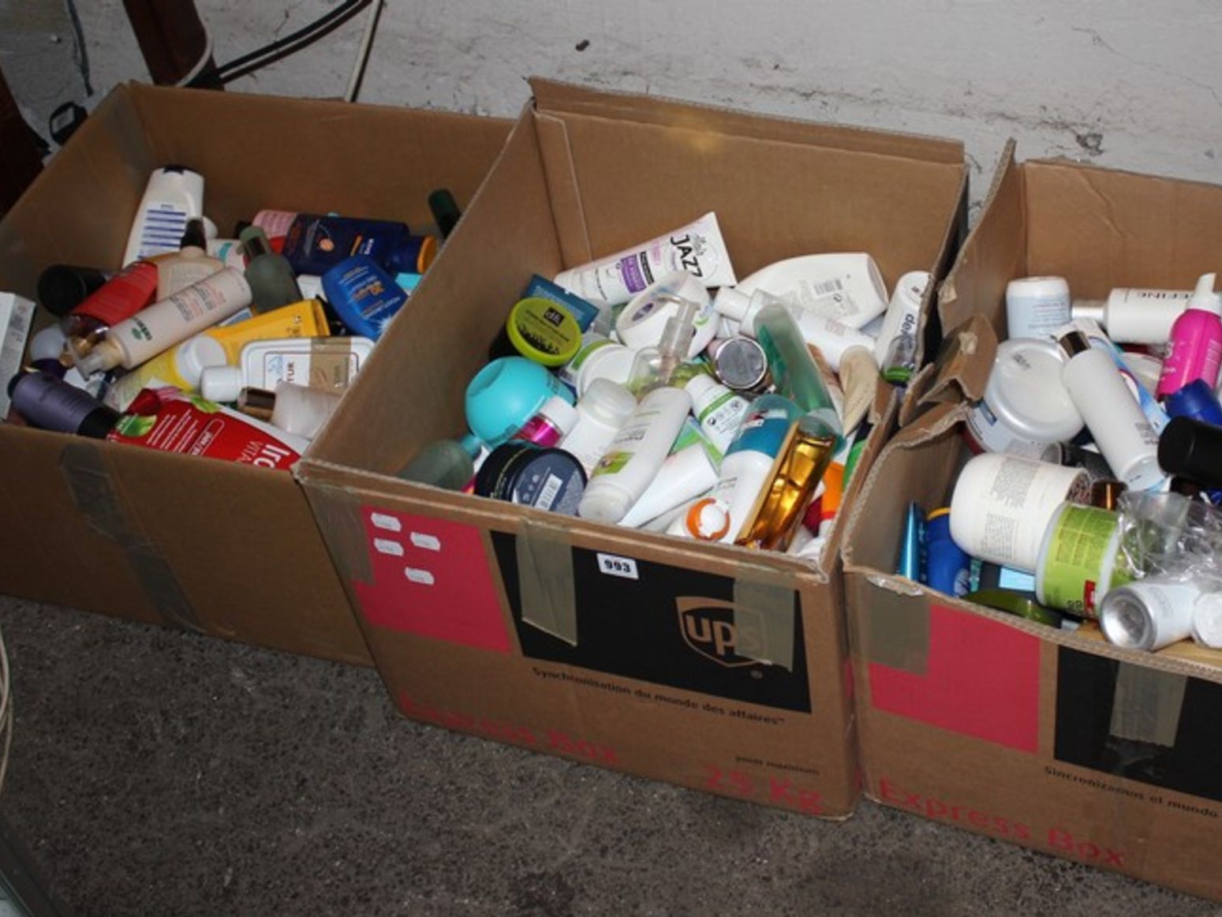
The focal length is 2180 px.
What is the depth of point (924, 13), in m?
2.126
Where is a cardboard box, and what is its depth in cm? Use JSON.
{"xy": [576, 579], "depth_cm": 188.1}
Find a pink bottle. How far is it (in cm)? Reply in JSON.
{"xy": [1194, 341], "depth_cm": 202.2}
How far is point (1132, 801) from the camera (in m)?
1.857
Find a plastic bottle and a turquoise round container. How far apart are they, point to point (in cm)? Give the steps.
Plastic bottle: at (1165, 312), depth ≈ 208.7 cm
Turquoise round container: at (508, 397), depth ≈ 207.9 cm
Difference in the image plane ≈ 63.5 cm
Depth difference = 208.7 - 207.9 = 0.8 cm
Total distance = sqrt(difference in the image plane^2 + depth difference^2) = sqrt(63.5^2 + 0.8^2) = 63.5 cm
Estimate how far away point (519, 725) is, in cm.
208.1
